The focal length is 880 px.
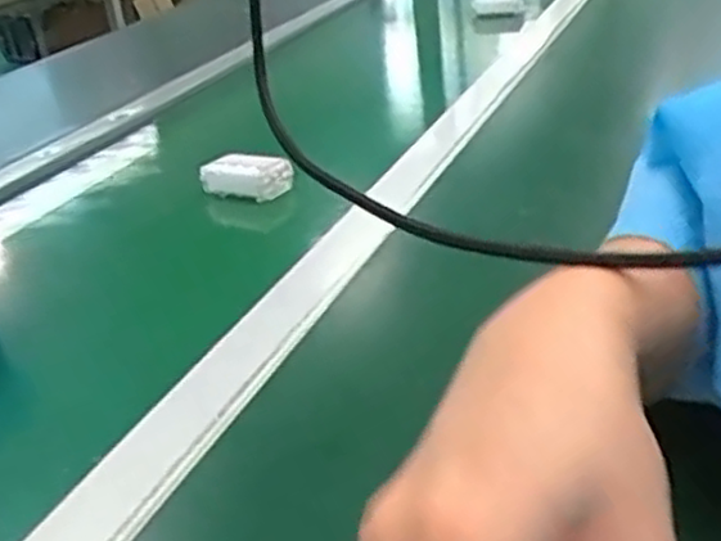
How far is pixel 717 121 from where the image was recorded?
31.6 cm

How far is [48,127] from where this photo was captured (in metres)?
1.258

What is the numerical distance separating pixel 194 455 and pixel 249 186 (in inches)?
11.90

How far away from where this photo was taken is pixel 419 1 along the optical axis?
1638 mm

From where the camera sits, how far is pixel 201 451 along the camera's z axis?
361 mm

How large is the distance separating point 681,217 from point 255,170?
0.371 metres

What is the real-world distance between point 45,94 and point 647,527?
114.8 cm

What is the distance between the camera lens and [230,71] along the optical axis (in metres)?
1.021

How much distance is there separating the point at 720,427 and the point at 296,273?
244mm

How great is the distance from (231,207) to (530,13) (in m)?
0.688

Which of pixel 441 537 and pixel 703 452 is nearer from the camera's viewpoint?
pixel 441 537

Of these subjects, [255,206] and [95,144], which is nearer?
[255,206]

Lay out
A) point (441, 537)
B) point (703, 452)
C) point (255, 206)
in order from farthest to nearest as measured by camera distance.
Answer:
1. point (255, 206)
2. point (703, 452)
3. point (441, 537)

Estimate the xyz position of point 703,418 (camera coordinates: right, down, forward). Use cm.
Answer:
(12.9, 5.6, 33.9)

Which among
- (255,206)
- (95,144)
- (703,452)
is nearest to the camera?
(703,452)

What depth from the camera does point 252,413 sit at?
0.385 meters

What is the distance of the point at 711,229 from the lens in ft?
0.918

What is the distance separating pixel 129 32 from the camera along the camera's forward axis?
127.7 cm

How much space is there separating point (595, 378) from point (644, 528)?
1.67 inches

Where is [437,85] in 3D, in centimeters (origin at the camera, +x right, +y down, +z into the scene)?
(15.9, -38.3, 183.7)

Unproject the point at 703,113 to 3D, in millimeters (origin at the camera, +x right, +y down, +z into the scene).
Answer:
(127, -58, 334)

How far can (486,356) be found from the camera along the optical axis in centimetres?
25.7
